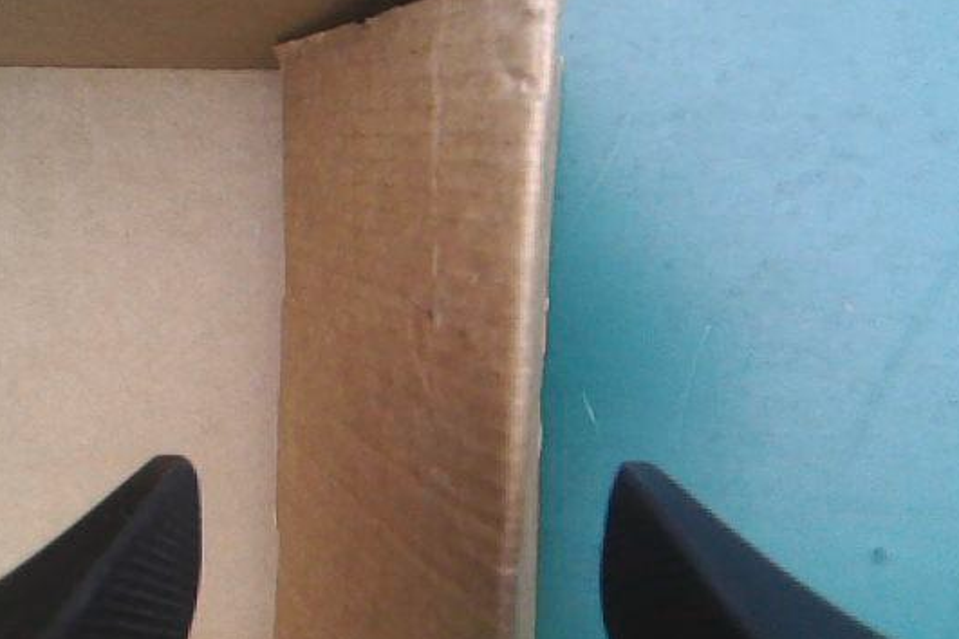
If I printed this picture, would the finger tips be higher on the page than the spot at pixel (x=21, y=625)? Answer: yes
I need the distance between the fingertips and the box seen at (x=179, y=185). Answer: roughly 14.0 cm
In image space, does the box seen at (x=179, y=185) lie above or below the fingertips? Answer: above
